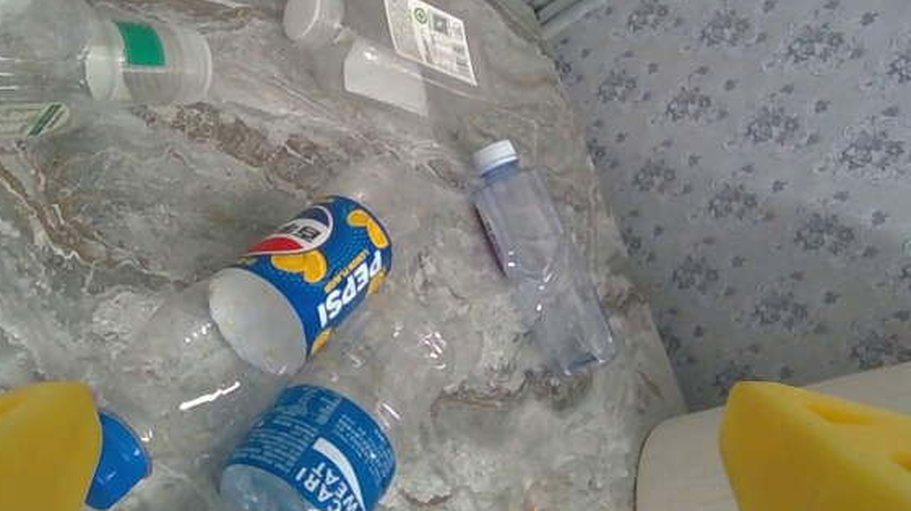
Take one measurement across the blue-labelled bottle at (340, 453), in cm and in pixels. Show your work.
Actual size ≈ 6.1 cm
Edge pixels: (268, 411), (390, 482)
Size in pixels = √((390 − 268)² + (482 − 411)²) = 141 px
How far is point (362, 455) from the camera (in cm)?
26.3
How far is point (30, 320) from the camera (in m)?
0.26
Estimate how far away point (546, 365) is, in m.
0.49
